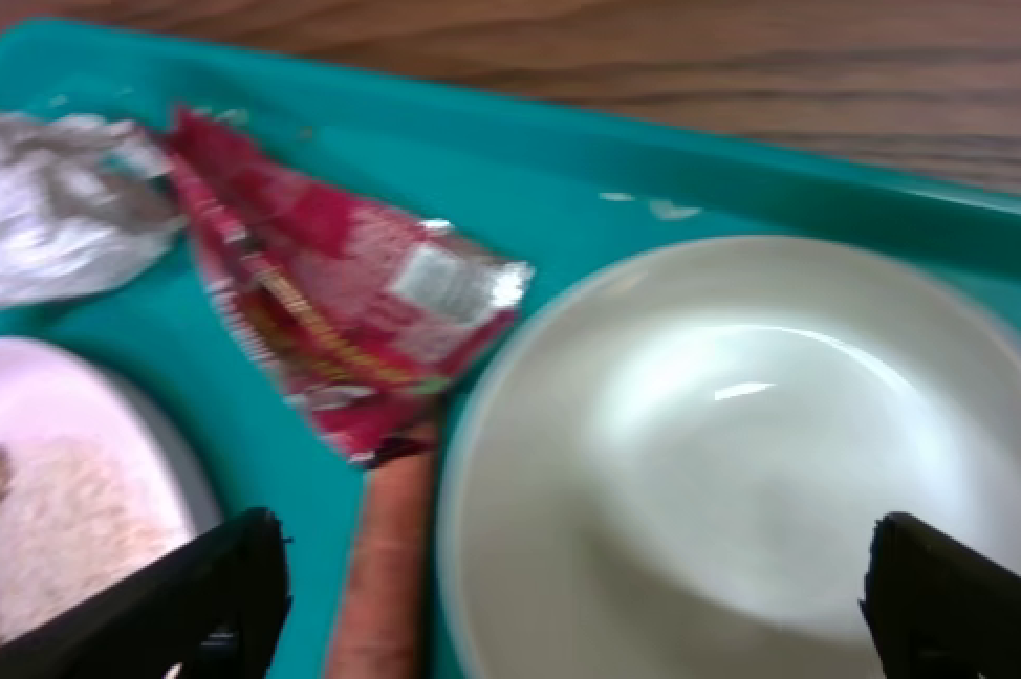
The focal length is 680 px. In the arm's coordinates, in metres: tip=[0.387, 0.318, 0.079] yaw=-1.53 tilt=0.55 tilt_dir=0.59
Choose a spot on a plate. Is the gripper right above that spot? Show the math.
Plate: at (759, 392)
Spot straight below the gripper: (674, 448)
Gap right in the picture: about 0.021 m
Gap up in the picture: about 0.014 m
Picture right, in the arm's axes = (cos(yaw), sin(yaw)) = (cos(-1.53), sin(-1.53)) = (0.041, -0.999)
Picture up, in the arm's axes = (-sin(yaw), cos(yaw)) = (0.999, 0.041)
Move = gap right * picture right + gap up * picture up = 0.021 * (0.041, -0.999) + 0.014 * (0.999, 0.041) = (0.015, -0.020) m
Target = tip + move = (0.387, 0.318) + (0.015, -0.020) = (0.402, 0.298) m
Distance to move = sqrt(0.015^2 + (-0.020)^2) = 0.025 m
Lined up (within 0.02 m)? 0.025 >= 0.02, so no
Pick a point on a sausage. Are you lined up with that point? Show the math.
Sausage: at (378, 629)
Spot straight below the gripper: (674, 448)
Gap right in the picture: about -0.073 m
Gap up in the picture: about -0.048 m
Picture right, in the arm's axes = (cos(yaw), sin(yaw)) = (cos(-1.53), sin(-1.53)) = (0.041, -0.999)
Picture up, in the arm's axes = (-sin(yaw), cos(yaw)) = (0.999, 0.041)
Move = gap right * picture right + gap up * picture up = -0.073 * (0.041, -0.999) + (-0.048) * (0.999, 0.041) = (-0.051, 0.071) m
Target = tip + move = (0.387, 0.318) + (-0.051, 0.071) = (0.336, 0.389) m
Distance to move = sqrt((-0.051)^2 + 0.071^2) = 0.087 m
Lined up (within 0.02 m)? 0.087 >= 0.02, so no
